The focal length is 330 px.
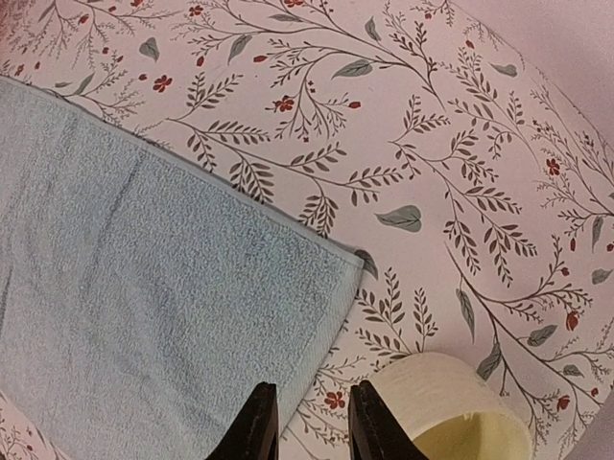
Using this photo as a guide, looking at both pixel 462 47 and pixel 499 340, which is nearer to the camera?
pixel 499 340

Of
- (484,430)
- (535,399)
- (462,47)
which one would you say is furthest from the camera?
(462,47)

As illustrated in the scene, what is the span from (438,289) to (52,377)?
33.7 centimetres

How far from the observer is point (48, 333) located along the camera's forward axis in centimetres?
21.7

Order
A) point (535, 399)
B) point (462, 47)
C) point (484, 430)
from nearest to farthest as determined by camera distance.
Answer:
point (484, 430) < point (535, 399) < point (462, 47)

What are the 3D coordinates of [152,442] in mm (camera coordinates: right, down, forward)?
(-127, 174, 205)

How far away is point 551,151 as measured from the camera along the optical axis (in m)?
0.213

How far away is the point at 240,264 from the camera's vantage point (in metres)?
0.216

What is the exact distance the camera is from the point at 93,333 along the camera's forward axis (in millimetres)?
215

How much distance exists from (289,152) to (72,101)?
8.79 inches

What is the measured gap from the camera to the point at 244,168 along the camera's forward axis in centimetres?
22.3

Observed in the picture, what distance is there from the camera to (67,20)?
25.3 centimetres

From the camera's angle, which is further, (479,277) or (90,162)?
(90,162)

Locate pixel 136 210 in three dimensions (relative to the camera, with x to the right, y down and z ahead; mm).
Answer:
(-130, -13, 223)

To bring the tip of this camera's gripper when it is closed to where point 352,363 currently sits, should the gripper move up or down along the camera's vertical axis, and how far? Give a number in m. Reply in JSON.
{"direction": "down", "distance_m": 0.039}

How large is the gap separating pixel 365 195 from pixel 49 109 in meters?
0.311

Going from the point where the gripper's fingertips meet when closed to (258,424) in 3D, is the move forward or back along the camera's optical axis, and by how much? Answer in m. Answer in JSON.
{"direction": "back", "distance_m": 0.023}

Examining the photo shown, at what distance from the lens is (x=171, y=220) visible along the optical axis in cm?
22.1

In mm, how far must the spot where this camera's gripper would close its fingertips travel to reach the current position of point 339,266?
121

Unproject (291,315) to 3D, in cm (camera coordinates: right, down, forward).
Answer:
(-1.1, 5.8, 21.0)

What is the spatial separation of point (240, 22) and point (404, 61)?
140mm

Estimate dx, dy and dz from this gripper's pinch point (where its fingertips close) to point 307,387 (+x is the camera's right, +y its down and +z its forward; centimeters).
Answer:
(-0.2, 5.7, 11.2)

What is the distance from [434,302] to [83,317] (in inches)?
10.63

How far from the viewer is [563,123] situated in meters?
0.215

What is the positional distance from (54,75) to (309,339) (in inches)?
14.07

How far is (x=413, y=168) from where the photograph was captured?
217 millimetres
